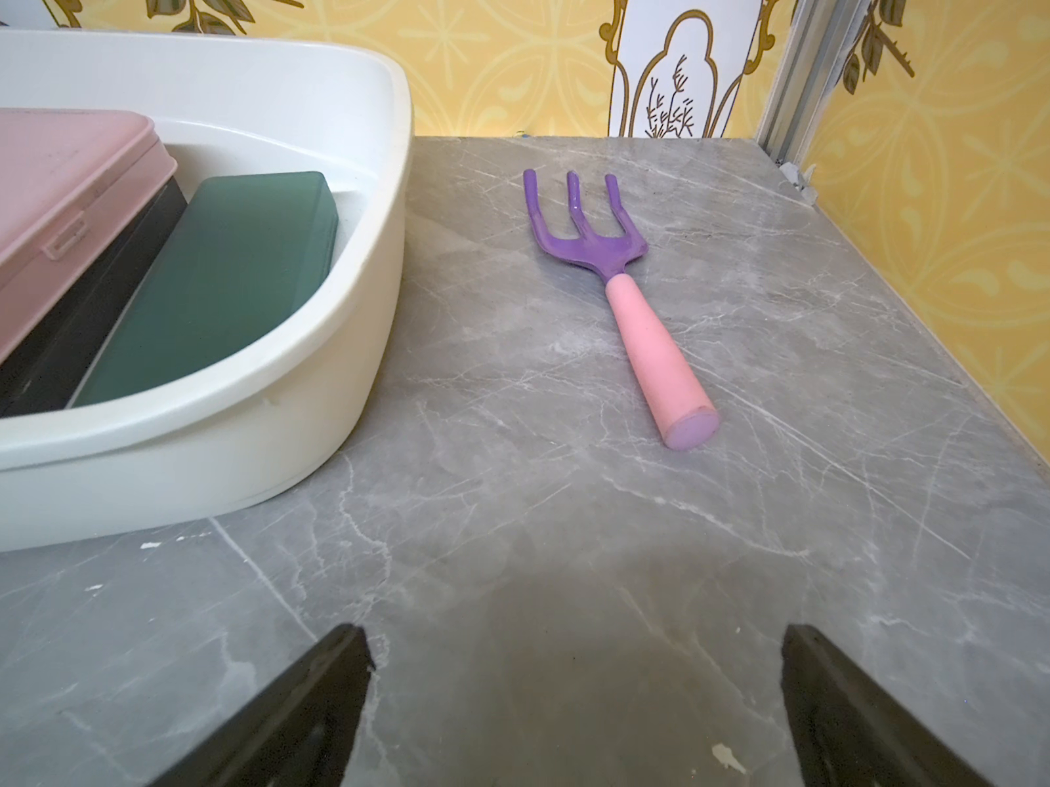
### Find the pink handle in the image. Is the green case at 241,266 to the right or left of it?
left

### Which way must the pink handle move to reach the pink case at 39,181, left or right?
left

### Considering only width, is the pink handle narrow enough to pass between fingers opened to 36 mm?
yes

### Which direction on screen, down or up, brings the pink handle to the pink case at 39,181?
up

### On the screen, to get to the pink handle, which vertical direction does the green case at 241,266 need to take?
down

